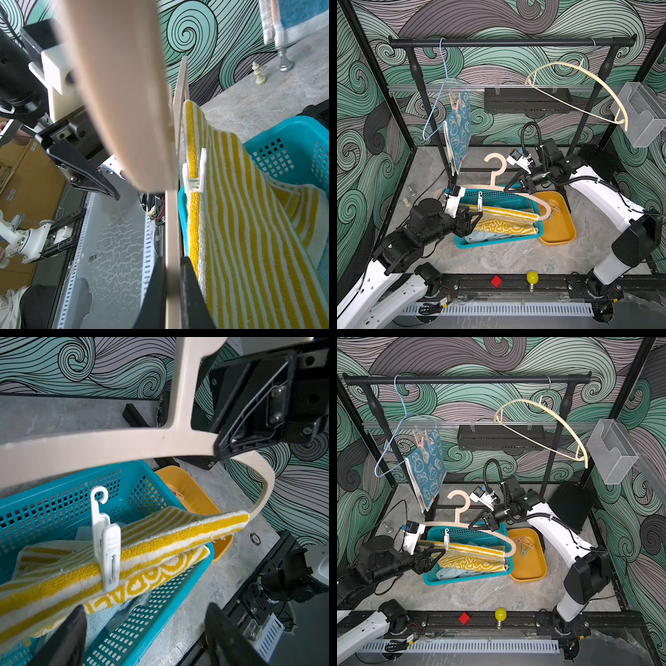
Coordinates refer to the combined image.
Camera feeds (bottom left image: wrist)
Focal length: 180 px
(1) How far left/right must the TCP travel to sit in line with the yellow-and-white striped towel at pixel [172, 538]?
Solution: right by 22 mm
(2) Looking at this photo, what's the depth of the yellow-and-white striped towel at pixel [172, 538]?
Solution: 160 mm
